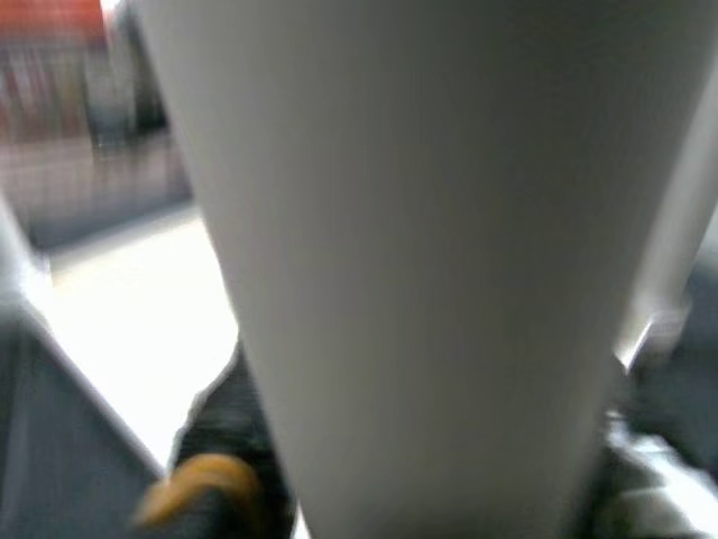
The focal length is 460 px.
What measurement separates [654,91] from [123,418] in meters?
0.36

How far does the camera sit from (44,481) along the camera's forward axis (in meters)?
0.31

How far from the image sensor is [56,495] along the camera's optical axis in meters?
0.30

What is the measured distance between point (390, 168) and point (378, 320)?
0.02 meters

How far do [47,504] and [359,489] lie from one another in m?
0.33

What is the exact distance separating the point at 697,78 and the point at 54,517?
1.231 feet

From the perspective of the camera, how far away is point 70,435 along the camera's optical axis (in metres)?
0.34

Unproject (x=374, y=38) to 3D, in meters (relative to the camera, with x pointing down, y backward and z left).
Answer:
(-0.020, -0.039, -0.001)

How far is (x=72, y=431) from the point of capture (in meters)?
0.34

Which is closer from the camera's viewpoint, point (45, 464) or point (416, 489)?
point (416, 489)

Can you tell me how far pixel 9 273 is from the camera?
1.440ft

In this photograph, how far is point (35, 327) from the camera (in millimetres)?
409

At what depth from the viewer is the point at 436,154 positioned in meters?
0.04

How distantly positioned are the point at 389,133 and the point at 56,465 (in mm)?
381

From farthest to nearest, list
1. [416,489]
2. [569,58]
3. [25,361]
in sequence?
1. [25,361]
2. [416,489]
3. [569,58]

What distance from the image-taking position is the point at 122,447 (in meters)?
0.33

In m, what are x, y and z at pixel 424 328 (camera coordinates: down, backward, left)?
(0.007, -0.051, -0.007)

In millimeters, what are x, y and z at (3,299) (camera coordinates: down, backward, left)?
(33, -439, 345)

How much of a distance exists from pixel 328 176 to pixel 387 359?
2.3 cm

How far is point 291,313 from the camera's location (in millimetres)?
56

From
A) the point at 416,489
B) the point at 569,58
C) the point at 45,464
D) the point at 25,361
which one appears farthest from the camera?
the point at 25,361

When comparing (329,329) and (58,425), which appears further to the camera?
(58,425)

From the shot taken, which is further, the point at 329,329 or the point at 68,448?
the point at 68,448
